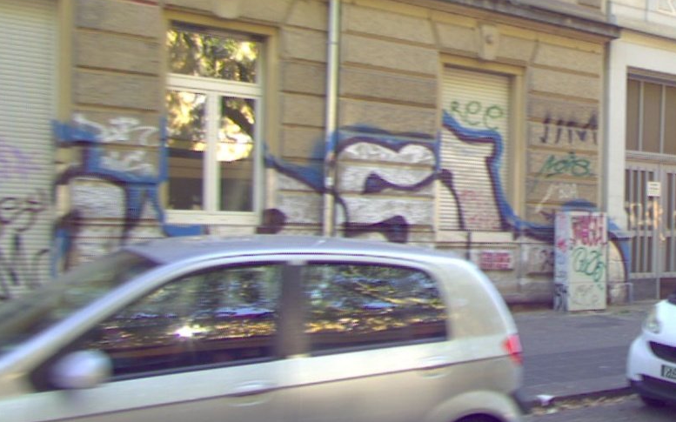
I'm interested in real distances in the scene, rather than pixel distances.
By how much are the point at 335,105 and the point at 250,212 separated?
5.45 feet

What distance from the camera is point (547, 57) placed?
1259cm

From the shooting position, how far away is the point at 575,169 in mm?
12826

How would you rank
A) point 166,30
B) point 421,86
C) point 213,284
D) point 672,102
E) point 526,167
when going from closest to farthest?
point 213,284 < point 166,30 < point 421,86 < point 526,167 < point 672,102

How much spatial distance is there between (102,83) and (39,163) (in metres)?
1.05

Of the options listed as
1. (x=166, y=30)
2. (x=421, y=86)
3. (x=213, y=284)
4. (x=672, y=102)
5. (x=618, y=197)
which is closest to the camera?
(x=213, y=284)

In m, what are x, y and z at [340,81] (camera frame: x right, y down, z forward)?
(0.07, -1.57, 11.12)

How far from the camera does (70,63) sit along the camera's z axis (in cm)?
1000

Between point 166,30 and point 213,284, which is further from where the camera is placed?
point 166,30

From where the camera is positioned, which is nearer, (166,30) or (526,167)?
(166,30)

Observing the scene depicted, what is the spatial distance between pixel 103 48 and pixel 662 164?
902cm

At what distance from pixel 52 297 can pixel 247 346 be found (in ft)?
2.96

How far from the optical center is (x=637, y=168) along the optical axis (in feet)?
45.5

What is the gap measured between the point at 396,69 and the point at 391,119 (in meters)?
0.66

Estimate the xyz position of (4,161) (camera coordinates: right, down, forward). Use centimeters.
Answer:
(-340, -49, 997)

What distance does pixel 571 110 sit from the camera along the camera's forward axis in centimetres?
1274

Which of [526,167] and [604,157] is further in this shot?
[604,157]

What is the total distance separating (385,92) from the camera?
448 inches

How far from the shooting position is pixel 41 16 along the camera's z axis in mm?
10121

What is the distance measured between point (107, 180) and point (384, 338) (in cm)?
648

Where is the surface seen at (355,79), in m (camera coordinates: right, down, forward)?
(0.26, -1.60, 11.19)

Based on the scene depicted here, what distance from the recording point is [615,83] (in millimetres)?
13259

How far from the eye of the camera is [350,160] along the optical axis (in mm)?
11155
